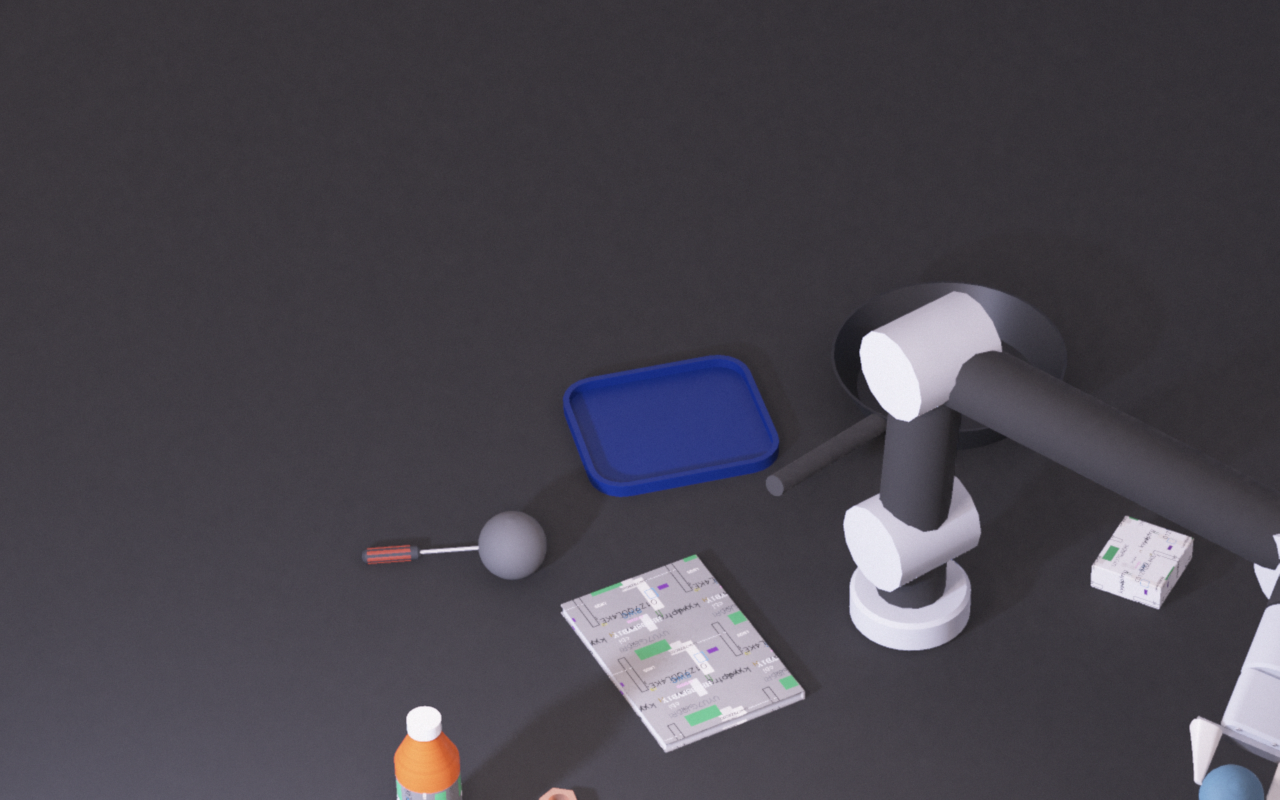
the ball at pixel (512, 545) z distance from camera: 3.99m
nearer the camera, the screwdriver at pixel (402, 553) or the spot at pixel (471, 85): the screwdriver at pixel (402, 553)
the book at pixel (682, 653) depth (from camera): 3.93m
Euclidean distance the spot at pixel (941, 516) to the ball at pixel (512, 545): 0.42m
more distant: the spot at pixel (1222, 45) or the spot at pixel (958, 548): the spot at pixel (1222, 45)
